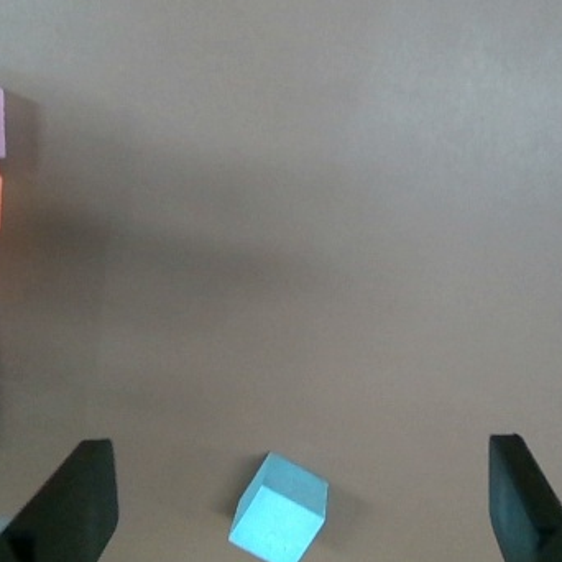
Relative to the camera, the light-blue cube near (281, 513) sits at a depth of 20.8 inches.
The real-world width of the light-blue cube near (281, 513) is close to 2.7 inches.
